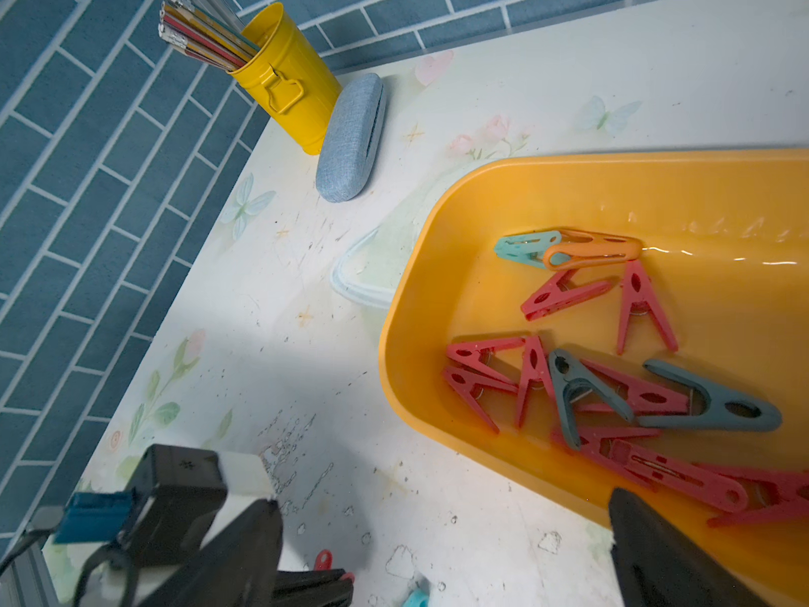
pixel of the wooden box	Not found.
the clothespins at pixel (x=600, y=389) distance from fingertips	135 millimetres.
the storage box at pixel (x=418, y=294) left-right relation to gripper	Left.
